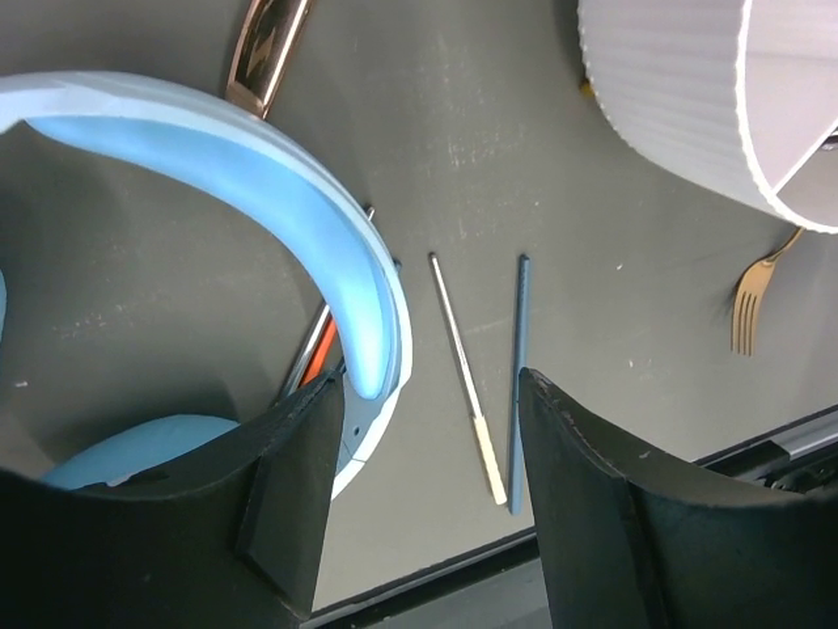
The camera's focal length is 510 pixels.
**Question:** does the gripper need to shift left to line up with the light blue headphones @ 178,131
Return a boolean.
**Answer:** True

**Question:** What's the depth of the light blue headphones @ 178,131 in this frame?
**Answer:** 13.4 cm

